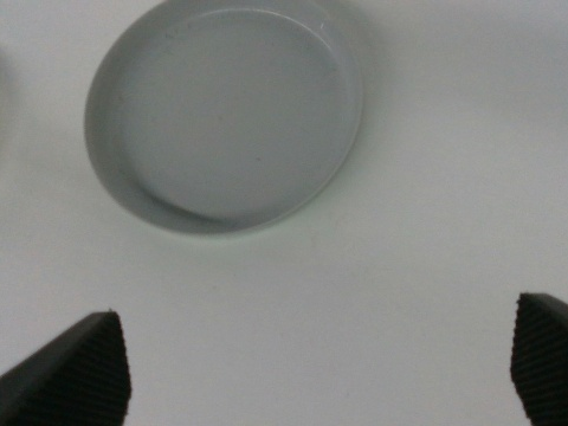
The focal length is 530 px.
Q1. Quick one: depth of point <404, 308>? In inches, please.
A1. 12.4 inches

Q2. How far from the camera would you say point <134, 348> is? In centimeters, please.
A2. 33.2 centimeters

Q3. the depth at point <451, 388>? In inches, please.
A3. 11.7 inches

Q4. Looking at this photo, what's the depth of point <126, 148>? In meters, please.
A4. 0.373 meters

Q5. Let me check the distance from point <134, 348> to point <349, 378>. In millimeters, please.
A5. 132 millimeters

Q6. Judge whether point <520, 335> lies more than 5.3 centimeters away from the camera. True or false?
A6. true

